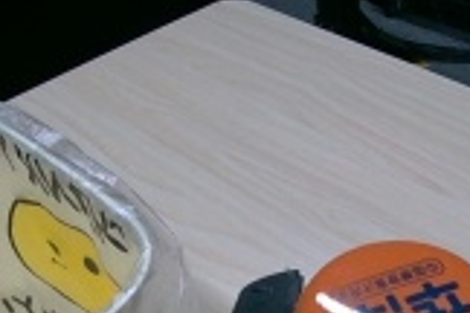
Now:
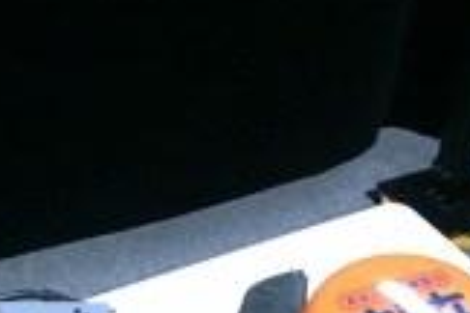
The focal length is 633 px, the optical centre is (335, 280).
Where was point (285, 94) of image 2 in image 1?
out of view
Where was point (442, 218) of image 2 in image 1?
hidden
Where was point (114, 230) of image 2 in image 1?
out of view
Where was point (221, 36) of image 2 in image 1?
out of view
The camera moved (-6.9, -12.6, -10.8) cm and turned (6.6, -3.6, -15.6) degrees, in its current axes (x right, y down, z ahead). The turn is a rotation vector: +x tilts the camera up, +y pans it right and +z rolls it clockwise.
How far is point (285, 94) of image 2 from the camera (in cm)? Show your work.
In image 1: out of view, so can't triangulate
Depth by eye ≈ 149.8 cm
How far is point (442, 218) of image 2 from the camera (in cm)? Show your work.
In image 1: hidden, so can't triangulate
Depth by eye ≈ 173.5 cm
